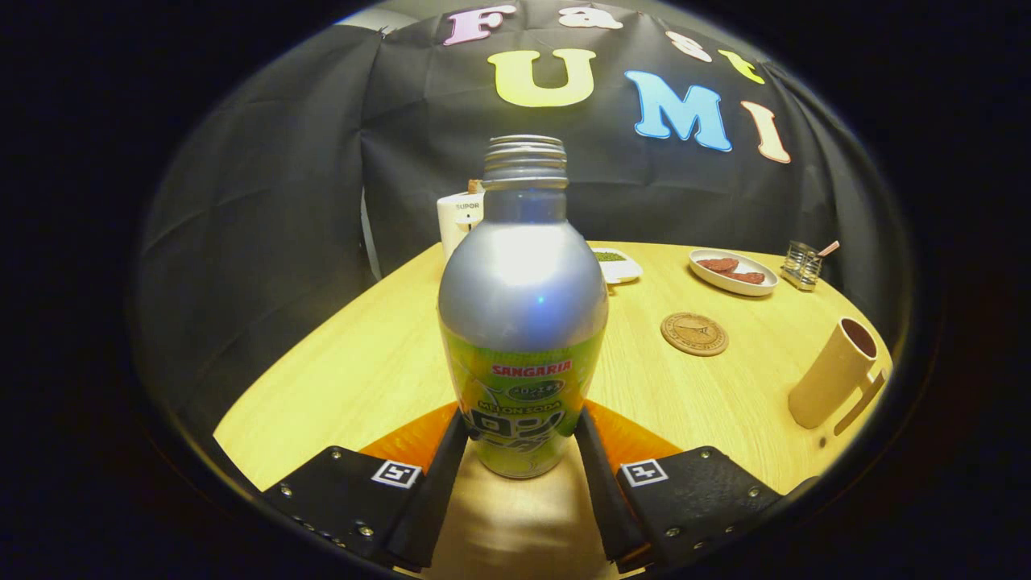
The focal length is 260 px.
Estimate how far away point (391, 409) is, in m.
0.20
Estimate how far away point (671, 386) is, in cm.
21.8
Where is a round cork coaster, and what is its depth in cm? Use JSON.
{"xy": [694, 333], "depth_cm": 27.9}
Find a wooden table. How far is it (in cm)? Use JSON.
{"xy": [362, 362], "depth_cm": 26.1}
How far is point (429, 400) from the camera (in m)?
0.21
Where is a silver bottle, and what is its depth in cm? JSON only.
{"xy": [522, 305], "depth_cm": 7.5}
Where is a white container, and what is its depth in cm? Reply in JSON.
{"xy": [461, 221], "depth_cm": 36.8}
